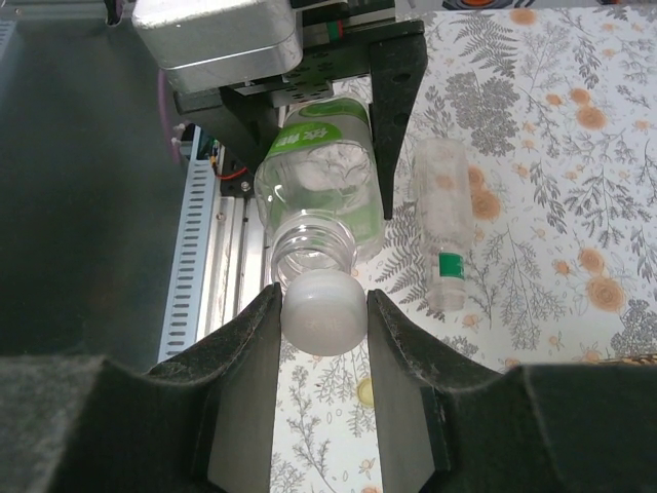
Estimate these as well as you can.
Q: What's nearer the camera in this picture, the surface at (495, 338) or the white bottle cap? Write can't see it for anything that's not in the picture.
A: white bottle cap
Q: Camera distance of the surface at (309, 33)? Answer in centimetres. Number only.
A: 15.6
